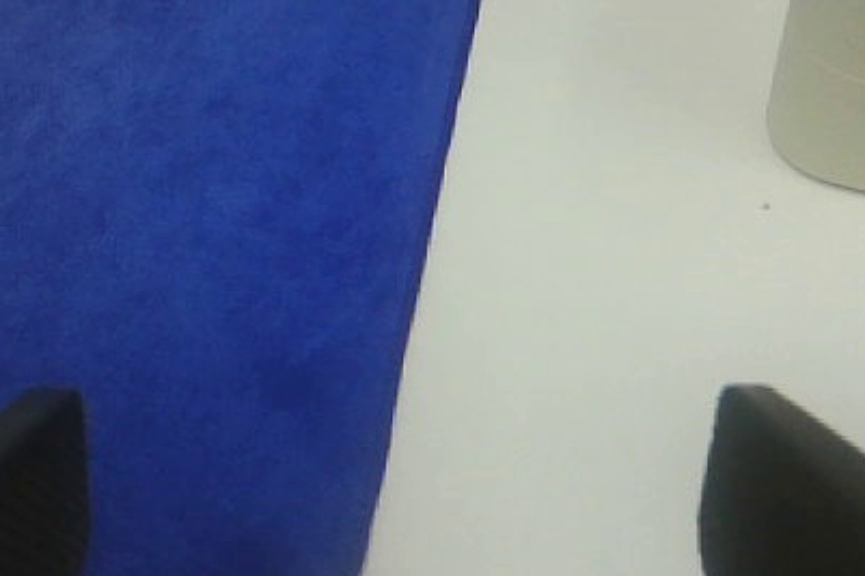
fingertip-to-deep-blue plush towel at (102, 134) distance - 389 mm
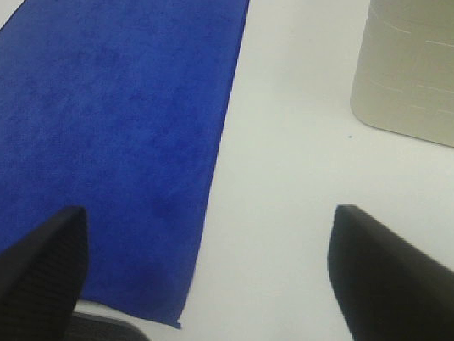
fingertip-to-deep-blue plush towel at (91, 104) distance - 394 mm
